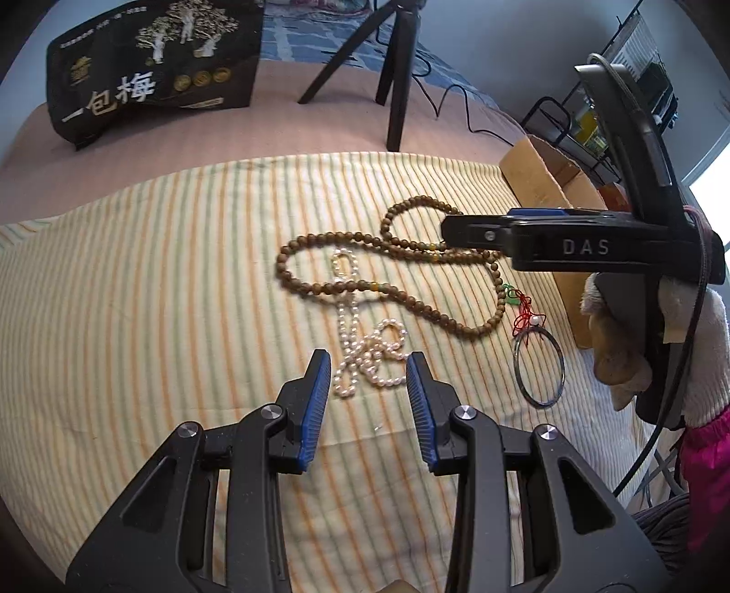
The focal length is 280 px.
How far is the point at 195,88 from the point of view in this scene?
17.9 cm

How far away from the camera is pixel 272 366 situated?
0.14 metres

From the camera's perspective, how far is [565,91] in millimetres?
1399

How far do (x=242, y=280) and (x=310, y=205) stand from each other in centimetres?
7.4

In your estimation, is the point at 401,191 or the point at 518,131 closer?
the point at 401,191

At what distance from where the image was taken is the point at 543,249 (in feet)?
0.30

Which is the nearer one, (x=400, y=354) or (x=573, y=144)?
(x=400, y=354)

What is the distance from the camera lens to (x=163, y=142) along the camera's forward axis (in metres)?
0.18

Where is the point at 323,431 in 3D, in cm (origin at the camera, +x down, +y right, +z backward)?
(7.3, -2.2, -12.8)

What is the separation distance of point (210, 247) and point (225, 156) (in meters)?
0.10

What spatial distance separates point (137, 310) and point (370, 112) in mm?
323

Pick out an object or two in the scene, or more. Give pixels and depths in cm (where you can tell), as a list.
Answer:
- striped cloth (137,283): 12.6 cm
- pink sleeve (705,479)
- cardboard box (543,178): 24.2 cm
- pearl necklace (365,347)
- whole dark bangle (539,367)
- pale glove (704,357)

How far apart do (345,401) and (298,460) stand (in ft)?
0.25

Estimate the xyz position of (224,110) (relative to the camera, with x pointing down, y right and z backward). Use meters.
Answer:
(-0.186, -0.148, -0.224)

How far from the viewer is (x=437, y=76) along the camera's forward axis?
20.97 inches

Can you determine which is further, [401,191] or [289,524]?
[401,191]

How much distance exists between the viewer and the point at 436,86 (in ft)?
1.43

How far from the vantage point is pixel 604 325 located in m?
0.12
